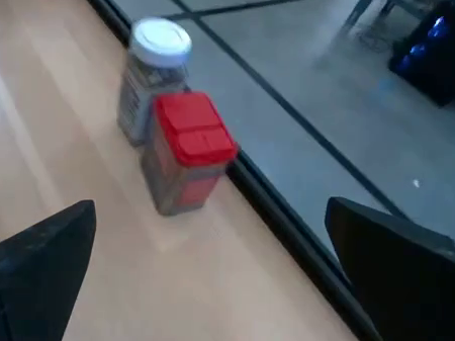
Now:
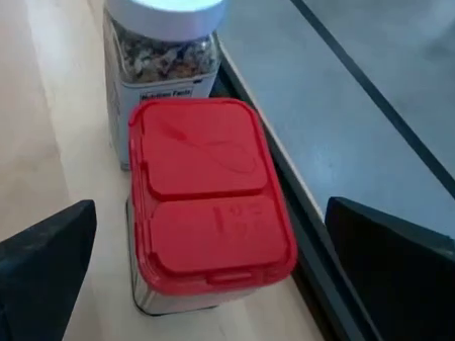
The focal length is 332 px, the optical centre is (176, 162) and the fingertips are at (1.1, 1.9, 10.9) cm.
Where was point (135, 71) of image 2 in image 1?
[151, 82]
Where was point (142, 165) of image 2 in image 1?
[166, 122]
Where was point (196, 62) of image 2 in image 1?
[178, 78]
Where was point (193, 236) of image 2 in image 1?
[195, 144]
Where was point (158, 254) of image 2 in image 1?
[184, 148]
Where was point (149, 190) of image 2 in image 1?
[172, 131]
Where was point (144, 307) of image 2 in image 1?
[161, 210]
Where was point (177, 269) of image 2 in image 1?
[191, 155]
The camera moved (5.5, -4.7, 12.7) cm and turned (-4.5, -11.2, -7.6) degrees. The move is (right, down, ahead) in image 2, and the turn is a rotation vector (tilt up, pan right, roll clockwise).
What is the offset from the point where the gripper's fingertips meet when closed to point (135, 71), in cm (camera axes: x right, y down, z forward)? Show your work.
Same point in image 1: (151, 82)
Lens distortion: small
Corrected for the turn = (151, 82) rotated by (4.5, 11.2, 7.6) degrees = (229, 55)
Disparity in x = 229 − 135 = 94 px
Pixels from centre = 229 − 176 = 53 px
Depth = (focal length × move right − pixels from centre × move ahead) / disparity = (332 × 5.5 − 53 × 12.7) / 94 = (1826 − 673.1) / 94 = 1152.9 / 94 = 12.3 cm
Right of the camera = (x − centre x) × depth / focal length = (135 − 176) × 12.3 / 332 = -1.5 cm
Down from the camera = (y − centre y) × depth / focal length = (71 − 162) × 12.3 / 332 = -3.4 cm
From the fingertips = (right, down, depth) − fingertips = (-1.5, -3.4, 12.3) − (1.1, 1.9, 10.9) = (-2.6, -5.3, 1.4) cm
Between the fingers? no
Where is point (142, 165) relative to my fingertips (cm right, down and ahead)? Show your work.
Same point in image 1: (166, 122)
Lens distortion: small
Corrected for the turn = (166, 122) rotated by (4.5, 11.2, 7.6) degrees = (239, 98)
Disparity in x = 239 − 142 = 97 px
Pixels from centre = 239 − 176 = 63 px
Depth = (focal length × move right − pixels from centre × move ahead) / disparity = (332 × 5.5 − 63 × 12.7) / 97 = (1826 − 800.1) / 97 = 1025.9 / 97 = 10.6 cm
Right of the camera = (x − centre x) × depth / focal length = (142 − 176) × 10.6 / 332 = -1.1 cm
Down from the camera = (y − centre y) × depth / focal length = (165 − 162) × 10.6 / 332 = 0.1 cm
From the fingertips = (right, down, depth) − fingertips = (-1.1, 0.1, 10.6) − (1.1, 1.9, 10.9) = (-2.2, -1.8, -0.3) cm
Between the fingers? maybe
